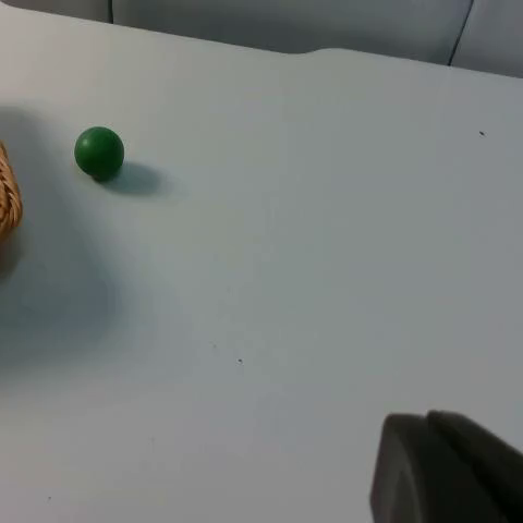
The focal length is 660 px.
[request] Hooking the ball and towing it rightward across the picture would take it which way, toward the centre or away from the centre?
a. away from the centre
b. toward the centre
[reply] b
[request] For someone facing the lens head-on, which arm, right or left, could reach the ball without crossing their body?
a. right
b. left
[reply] a
